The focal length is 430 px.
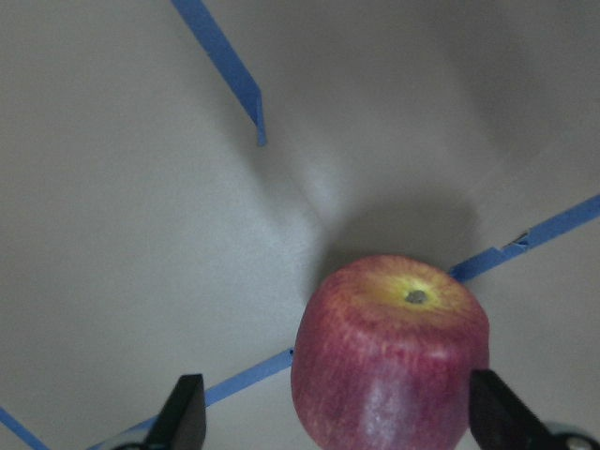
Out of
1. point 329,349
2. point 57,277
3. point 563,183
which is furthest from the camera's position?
point 57,277

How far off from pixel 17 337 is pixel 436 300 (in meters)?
0.222

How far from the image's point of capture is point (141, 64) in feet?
0.570

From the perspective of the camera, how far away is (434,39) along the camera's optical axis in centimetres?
16.2

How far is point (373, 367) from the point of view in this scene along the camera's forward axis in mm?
147

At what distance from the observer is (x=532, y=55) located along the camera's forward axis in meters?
0.162

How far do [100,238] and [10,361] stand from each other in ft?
0.345

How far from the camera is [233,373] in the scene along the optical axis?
234mm

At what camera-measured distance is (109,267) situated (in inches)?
8.39

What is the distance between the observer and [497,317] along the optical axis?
0.208 meters

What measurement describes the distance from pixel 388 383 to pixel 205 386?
13.1cm

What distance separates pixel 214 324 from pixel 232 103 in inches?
4.41

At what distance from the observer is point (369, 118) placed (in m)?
0.176

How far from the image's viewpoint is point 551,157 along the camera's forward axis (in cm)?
17.6

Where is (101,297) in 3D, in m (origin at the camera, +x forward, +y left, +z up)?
(0.221, 0.104, -0.039)

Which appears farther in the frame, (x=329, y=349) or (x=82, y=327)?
(x=82, y=327)

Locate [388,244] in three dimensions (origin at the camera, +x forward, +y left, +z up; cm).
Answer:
(19.7, -3.8, -1.0)

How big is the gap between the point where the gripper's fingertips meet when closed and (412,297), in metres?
0.043

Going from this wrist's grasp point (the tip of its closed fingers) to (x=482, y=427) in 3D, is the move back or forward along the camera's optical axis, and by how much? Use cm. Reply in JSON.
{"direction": "back", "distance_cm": 2.4}

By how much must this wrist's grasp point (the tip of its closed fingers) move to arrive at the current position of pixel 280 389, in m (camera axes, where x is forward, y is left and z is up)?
(0.076, 0.024, -0.031)

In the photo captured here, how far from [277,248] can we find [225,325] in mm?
53

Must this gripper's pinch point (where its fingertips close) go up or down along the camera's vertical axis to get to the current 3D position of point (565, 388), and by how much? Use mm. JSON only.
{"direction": "down", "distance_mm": 26}

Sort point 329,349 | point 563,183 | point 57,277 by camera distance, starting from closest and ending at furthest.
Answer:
point 329,349 < point 563,183 < point 57,277

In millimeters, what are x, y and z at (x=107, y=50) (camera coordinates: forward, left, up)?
(173, 79, 69)

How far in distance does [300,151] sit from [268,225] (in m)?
0.038

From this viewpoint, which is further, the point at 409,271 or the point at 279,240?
the point at 279,240

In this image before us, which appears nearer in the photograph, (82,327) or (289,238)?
(289,238)
